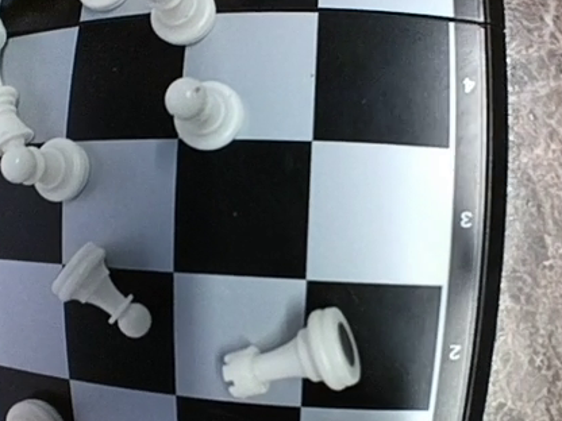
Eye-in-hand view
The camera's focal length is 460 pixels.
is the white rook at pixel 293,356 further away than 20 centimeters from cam no
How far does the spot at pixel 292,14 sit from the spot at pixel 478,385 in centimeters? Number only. 10.0
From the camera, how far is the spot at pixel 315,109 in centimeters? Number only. 10.4
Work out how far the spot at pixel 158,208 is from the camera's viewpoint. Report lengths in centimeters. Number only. 10.8
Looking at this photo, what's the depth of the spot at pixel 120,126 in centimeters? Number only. 10.9
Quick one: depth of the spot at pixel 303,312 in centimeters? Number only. 10.4
